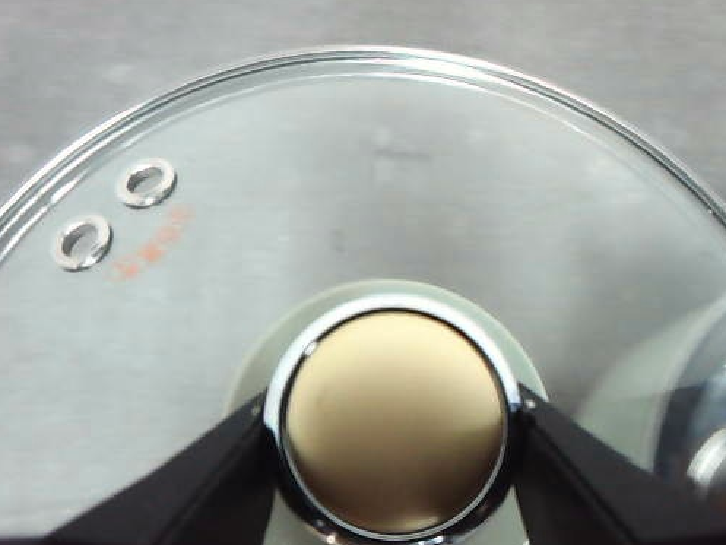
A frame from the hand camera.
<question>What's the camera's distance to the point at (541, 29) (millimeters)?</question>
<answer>492 mm</answer>
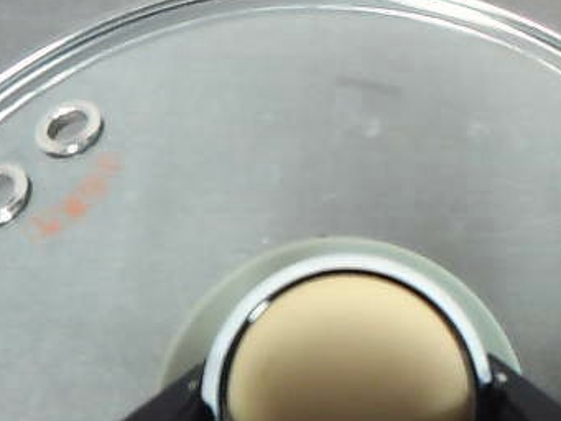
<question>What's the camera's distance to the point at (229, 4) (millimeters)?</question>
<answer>180 mm</answer>
